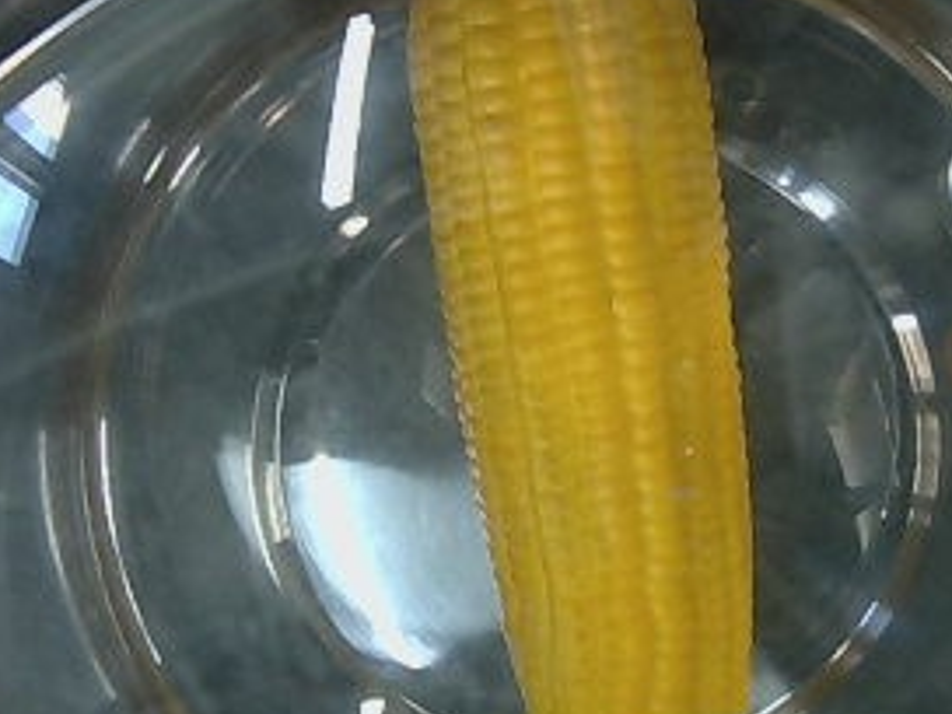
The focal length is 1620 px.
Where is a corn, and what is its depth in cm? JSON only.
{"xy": [565, 120], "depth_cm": 25.1}
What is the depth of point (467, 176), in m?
0.259
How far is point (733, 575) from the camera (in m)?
0.276
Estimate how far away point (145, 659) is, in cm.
27.7
